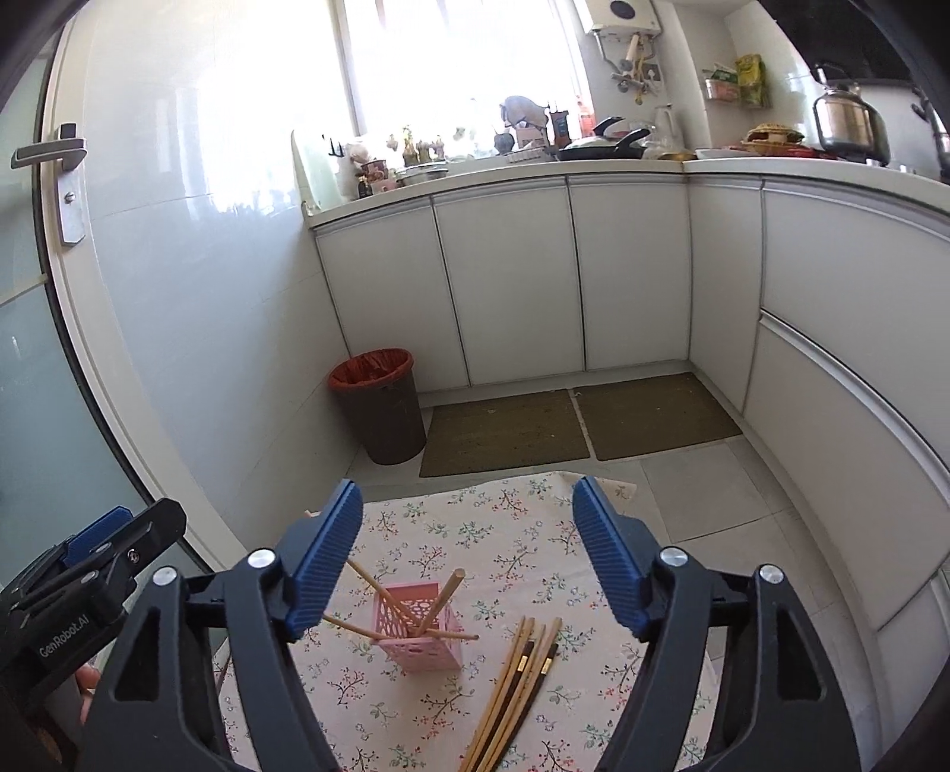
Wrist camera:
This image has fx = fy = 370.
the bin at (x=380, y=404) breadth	0.236 m
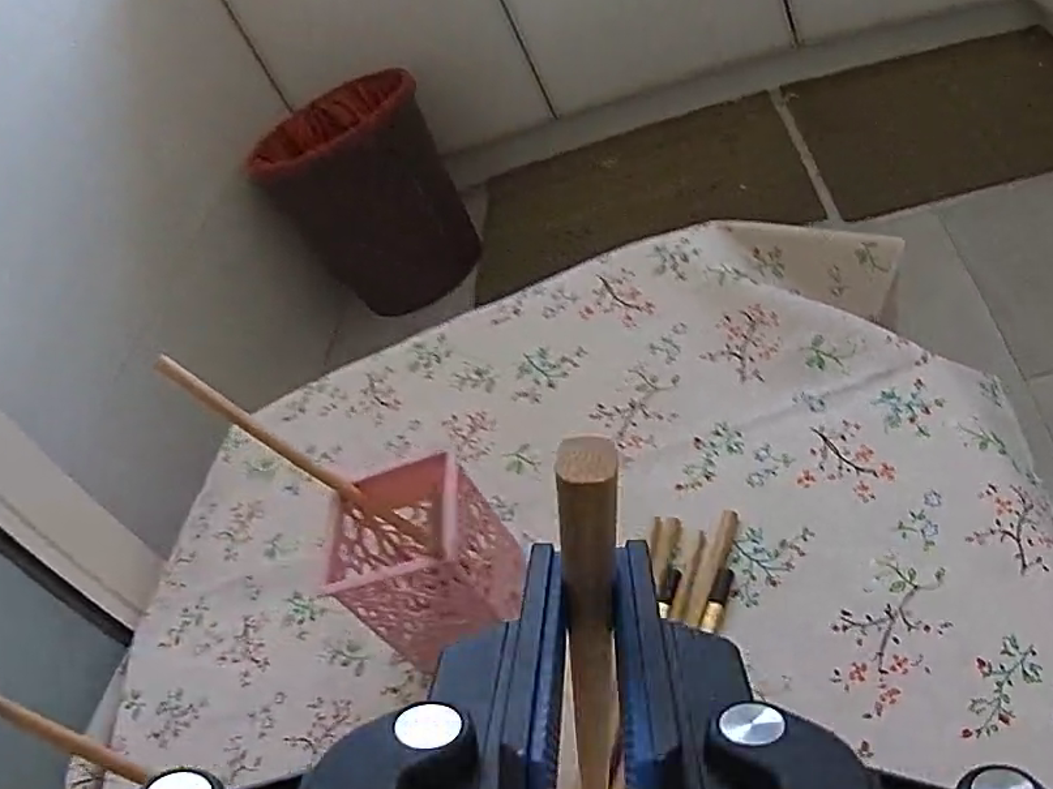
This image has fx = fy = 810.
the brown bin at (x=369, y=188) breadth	0.231 m
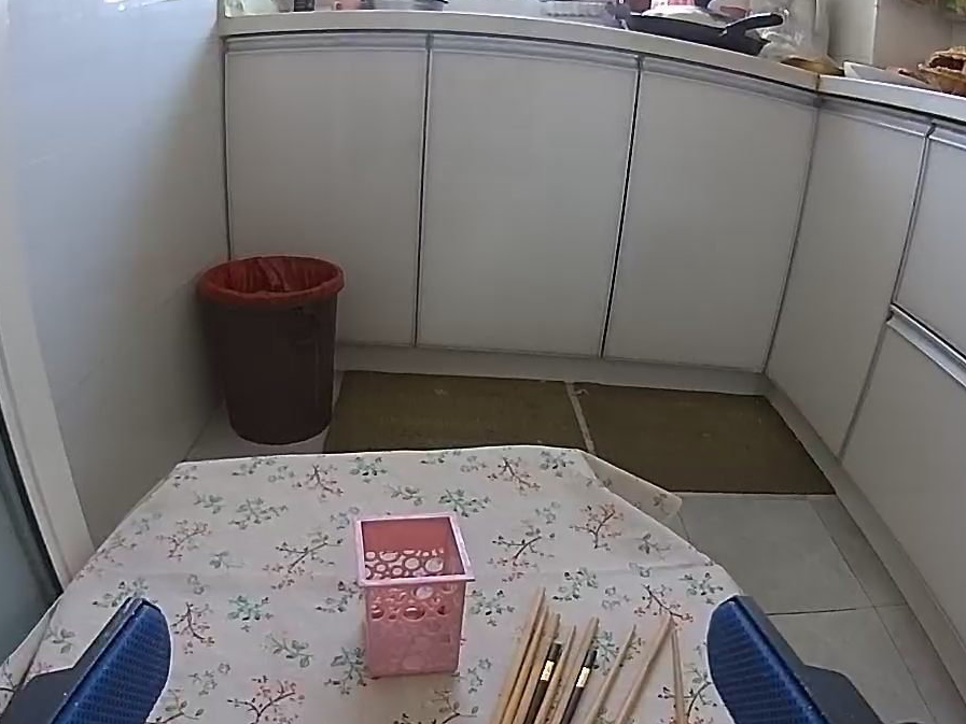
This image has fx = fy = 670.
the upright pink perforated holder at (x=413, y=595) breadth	0.068 m
